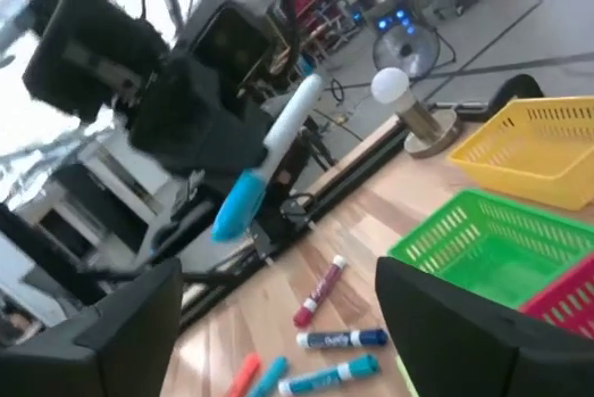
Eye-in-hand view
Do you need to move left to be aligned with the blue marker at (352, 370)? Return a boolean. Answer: False
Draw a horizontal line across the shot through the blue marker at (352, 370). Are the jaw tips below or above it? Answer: Above
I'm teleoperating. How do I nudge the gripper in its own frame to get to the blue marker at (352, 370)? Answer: 100 millimeters right, 232 millimeters down, 197 millimeters forward
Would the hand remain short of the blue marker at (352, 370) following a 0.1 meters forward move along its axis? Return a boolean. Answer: True
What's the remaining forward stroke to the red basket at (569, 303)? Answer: 120 millimeters
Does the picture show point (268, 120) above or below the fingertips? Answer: Above
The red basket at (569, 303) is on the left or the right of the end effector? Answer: Right
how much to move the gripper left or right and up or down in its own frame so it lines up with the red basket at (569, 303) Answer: 217 millimeters right, 97 millimeters down
